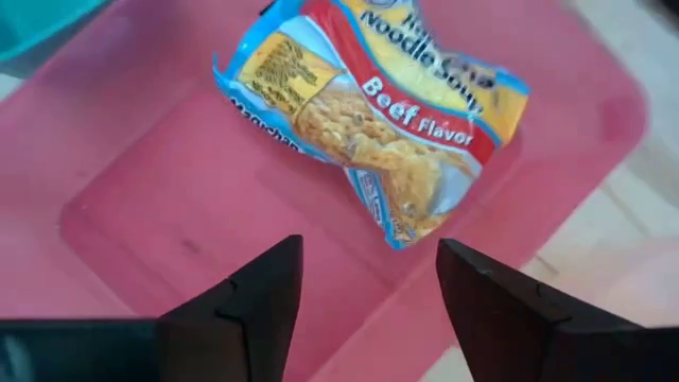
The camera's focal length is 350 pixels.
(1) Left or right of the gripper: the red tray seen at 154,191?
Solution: Confirmed: left.
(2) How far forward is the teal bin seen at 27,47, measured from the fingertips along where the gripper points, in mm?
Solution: Estimated 53 mm.
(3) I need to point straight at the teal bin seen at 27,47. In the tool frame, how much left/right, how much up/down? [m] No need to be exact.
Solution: It's 0.14 m left and 0.06 m up in the gripper's frame.
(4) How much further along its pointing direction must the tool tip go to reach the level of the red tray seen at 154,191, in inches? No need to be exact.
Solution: 3 in more.
